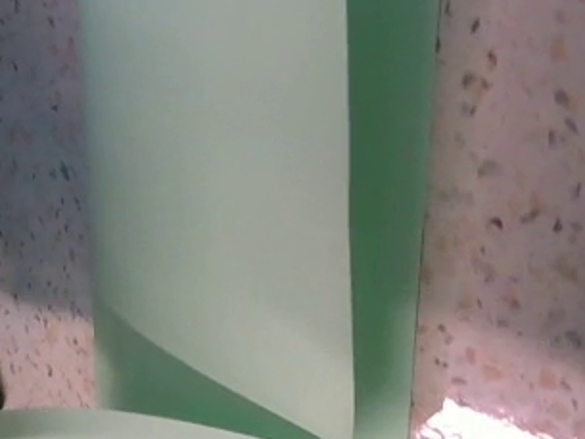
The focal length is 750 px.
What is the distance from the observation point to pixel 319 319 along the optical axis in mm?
139

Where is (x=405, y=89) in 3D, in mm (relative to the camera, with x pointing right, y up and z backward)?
(18, 21, -122)

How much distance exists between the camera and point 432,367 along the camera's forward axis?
0.123 m

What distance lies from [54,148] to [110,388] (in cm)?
6.3

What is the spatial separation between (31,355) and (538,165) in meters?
0.171

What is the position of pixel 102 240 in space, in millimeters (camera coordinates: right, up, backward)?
(-46, -6, -187)

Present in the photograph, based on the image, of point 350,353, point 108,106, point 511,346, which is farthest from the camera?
point 108,106

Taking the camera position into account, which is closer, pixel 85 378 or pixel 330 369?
pixel 330 369

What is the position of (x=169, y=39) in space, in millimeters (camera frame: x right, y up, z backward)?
(-25, 37, -160)

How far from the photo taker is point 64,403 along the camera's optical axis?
0.216m

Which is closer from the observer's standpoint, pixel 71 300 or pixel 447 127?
pixel 447 127

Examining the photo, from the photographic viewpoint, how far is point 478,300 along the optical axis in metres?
0.116

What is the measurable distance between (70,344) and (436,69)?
0.136 metres

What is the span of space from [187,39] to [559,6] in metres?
0.079

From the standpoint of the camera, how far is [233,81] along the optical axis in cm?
14.9

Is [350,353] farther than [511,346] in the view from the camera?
Yes

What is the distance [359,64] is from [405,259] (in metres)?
0.033

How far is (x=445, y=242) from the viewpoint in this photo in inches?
4.69

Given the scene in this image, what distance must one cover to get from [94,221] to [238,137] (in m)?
0.058

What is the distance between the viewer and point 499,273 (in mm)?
113

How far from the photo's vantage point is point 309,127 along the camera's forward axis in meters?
0.136

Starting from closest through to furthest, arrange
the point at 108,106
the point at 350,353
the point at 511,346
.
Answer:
1. the point at 511,346
2. the point at 350,353
3. the point at 108,106

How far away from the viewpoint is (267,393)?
0.152 meters
